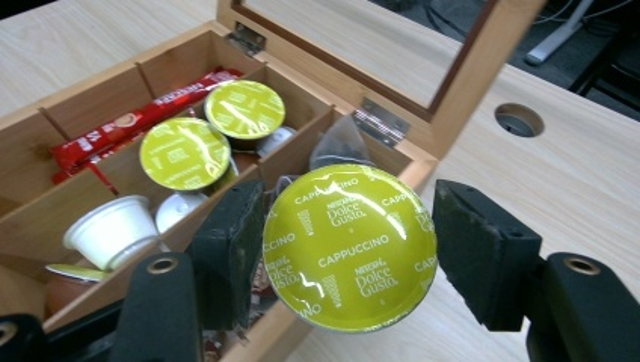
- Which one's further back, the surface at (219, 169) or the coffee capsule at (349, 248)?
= surface at (219, 169)
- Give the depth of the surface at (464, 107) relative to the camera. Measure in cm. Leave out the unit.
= 18.9
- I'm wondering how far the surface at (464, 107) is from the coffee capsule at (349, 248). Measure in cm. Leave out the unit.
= 14.0
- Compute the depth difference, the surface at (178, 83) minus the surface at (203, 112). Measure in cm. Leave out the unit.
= 5.4
